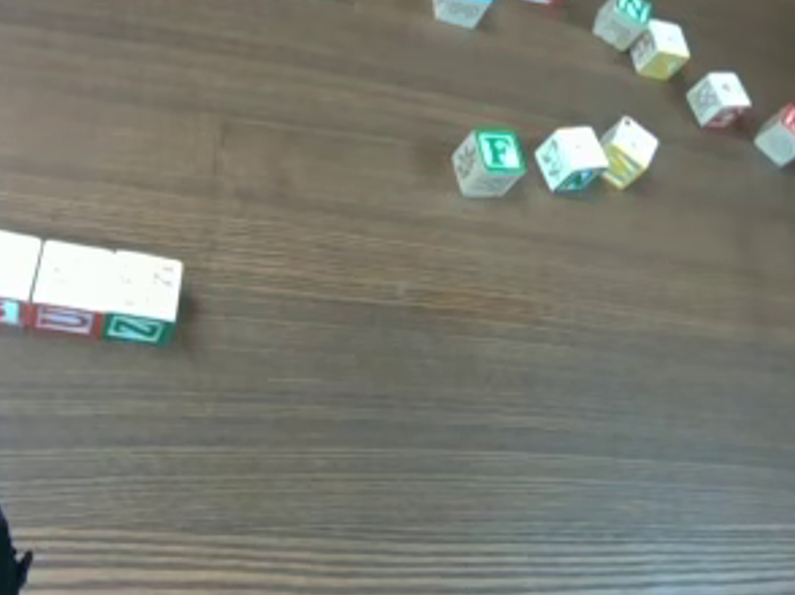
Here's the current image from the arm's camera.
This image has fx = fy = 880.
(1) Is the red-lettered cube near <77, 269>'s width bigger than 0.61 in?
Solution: Yes
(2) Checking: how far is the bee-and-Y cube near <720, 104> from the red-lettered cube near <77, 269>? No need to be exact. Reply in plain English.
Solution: distance from the bee-and-Y cube near <720, 104> to the red-lettered cube near <77, 269> is roughly 46 cm
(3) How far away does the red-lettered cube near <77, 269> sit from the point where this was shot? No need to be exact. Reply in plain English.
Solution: The red-lettered cube near <77, 269> has a depth from the camera of 38 cm.
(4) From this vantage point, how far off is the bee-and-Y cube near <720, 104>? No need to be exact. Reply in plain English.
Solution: The camera sees the bee-and-Y cube near <720, 104> at a depth of 65 cm.
